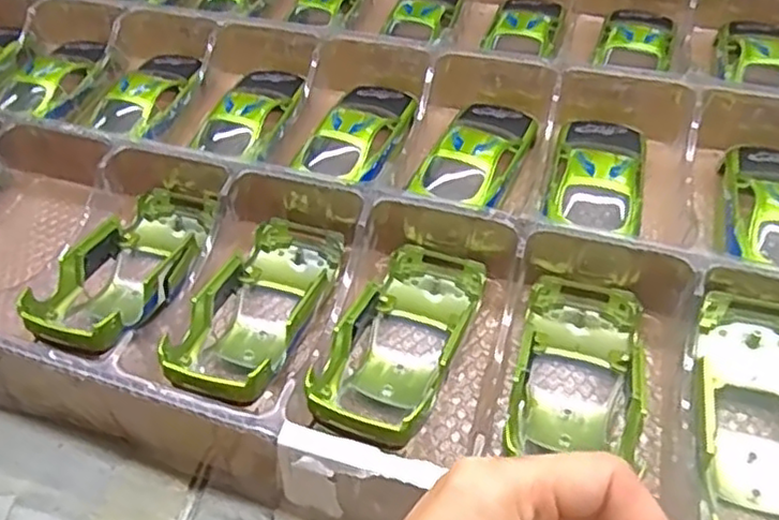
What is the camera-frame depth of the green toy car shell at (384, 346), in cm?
33.7
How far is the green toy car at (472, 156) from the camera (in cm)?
42.6
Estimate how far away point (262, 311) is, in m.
0.334
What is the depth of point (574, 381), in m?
0.320
